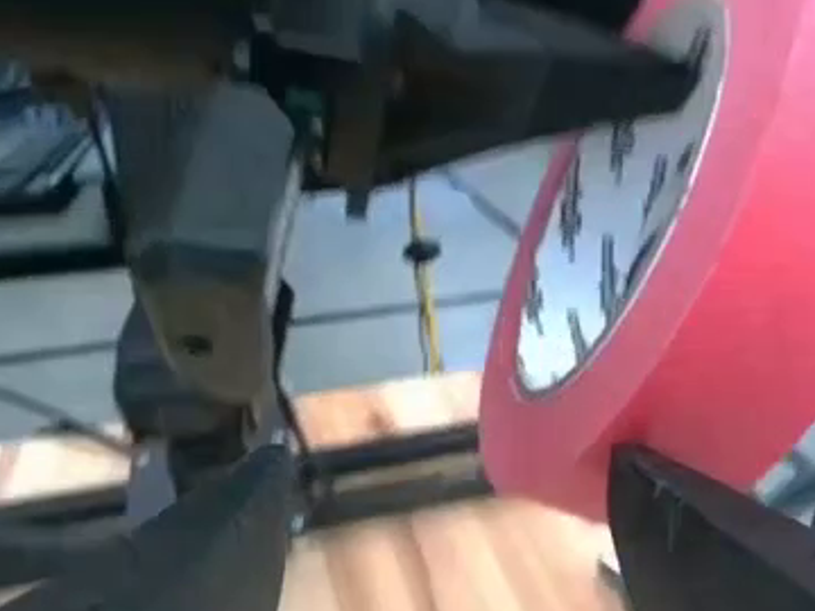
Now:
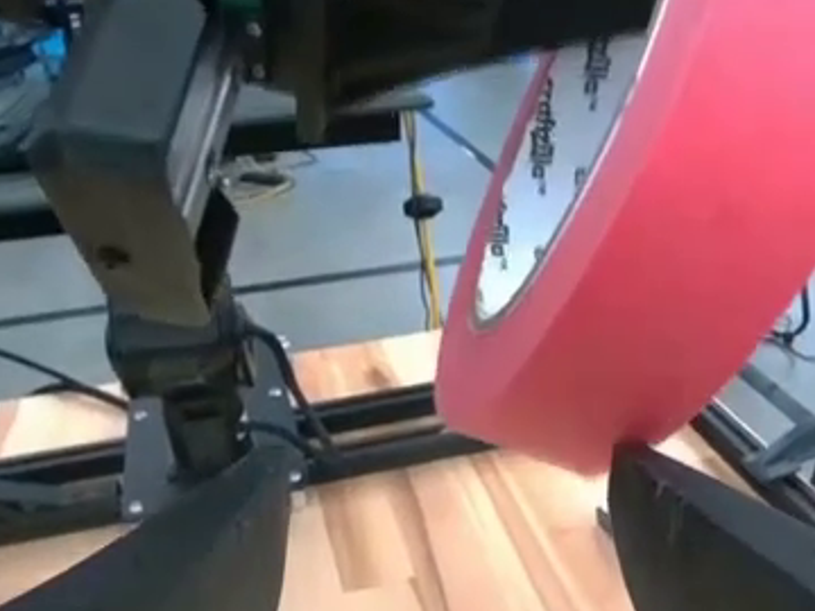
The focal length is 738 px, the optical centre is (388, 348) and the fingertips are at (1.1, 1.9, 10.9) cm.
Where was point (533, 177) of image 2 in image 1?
[562, 246]
